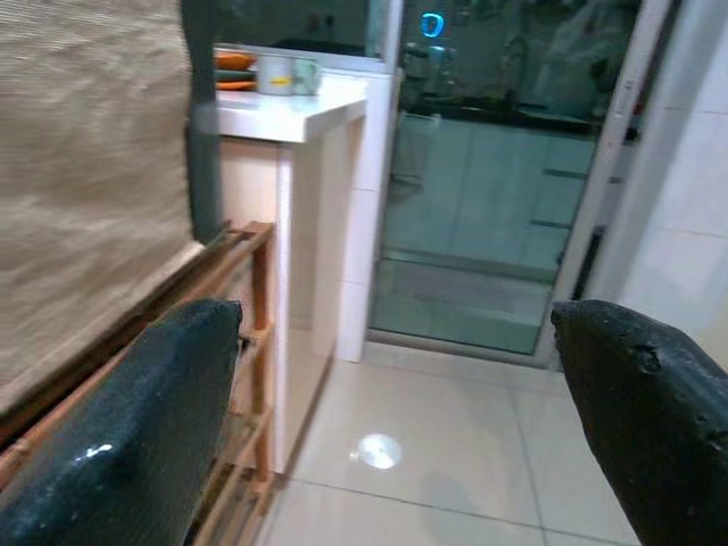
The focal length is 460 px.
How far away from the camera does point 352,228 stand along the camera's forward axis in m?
1.20

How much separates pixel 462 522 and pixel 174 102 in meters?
0.93

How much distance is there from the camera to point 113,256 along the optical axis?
0.37 m

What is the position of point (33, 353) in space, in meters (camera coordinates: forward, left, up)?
(0.303, 0.221, -0.057)

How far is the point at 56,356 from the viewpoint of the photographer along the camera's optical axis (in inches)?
12.69

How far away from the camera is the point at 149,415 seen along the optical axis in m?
0.06

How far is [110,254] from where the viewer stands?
1.201 ft

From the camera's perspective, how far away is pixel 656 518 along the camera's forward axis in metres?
0.07

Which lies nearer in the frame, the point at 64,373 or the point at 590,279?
the point at 64,373

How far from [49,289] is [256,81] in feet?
2.51

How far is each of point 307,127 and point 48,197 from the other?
1.368 feet

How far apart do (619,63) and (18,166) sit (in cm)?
129.3

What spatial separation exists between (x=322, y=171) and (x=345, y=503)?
0.68 meters

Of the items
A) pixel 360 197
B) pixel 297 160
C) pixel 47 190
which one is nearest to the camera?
pixel 47 190

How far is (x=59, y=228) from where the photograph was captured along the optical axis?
0.31m

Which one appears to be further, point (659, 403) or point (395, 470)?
point (395, 470)

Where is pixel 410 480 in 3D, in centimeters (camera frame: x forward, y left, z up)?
(101.6, -9.2, -47.2)

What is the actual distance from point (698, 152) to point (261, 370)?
1044 millimetres

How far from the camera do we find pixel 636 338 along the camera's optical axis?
7.5cm

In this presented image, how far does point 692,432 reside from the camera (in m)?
0.06

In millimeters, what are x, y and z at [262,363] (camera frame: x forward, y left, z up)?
(792, 181, -166)

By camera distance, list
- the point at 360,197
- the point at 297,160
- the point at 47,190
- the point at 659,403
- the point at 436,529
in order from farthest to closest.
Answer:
1. the point at 360,197
2. the point at 436,529
3. the point at 297,160
4. the point at 47,190
5. the point at 659,403

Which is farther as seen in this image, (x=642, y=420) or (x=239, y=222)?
(x=239, y=222)
